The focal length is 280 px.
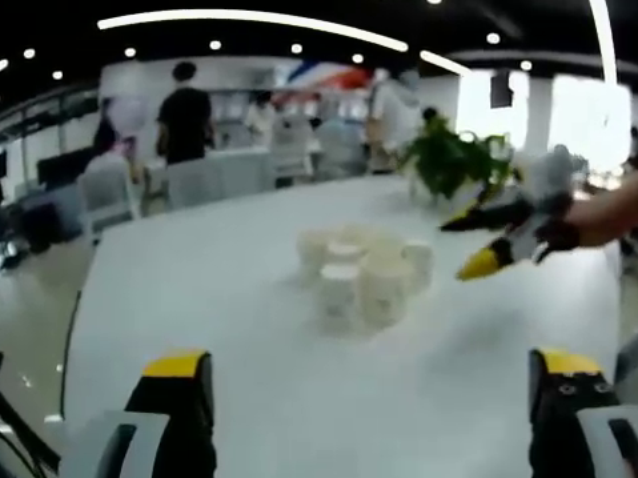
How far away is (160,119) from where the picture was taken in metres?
2.00

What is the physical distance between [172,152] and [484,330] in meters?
2.48

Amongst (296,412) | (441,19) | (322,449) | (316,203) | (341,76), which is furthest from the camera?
(341,76)

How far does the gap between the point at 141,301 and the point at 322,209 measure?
24.20 inches

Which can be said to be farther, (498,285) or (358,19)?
(358,19)

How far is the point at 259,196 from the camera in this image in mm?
1110

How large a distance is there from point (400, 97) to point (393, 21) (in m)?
3.37

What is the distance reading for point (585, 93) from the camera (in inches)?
112.35

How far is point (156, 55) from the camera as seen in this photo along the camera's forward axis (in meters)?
3.45

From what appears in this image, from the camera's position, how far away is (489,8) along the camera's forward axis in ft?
7.58

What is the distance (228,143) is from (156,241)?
4.42m

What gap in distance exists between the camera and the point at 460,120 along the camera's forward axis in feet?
17.72

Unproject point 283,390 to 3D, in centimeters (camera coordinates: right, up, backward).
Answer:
(-4.6, -16.9, -28.5)

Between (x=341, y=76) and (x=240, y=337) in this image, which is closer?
(x=240, y=337)

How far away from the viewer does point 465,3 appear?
237.8 cm

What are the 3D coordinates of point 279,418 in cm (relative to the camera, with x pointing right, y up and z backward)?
(-4.8, -18.4, -24.9)

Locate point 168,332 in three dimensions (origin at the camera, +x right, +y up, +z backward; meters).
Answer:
(-0.233, -0.139, -0.371)

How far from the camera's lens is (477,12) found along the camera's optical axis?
100.06 inches

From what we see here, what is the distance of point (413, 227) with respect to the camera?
2.446 ft

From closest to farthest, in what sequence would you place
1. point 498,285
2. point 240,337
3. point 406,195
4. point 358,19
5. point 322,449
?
point 322,449, point 240,337, point 498,285, point 406,195, point 358,19

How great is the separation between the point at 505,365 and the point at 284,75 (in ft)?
18.73

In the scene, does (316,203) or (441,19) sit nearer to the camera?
(316,203)

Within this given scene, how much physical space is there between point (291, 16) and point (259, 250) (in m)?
3.68
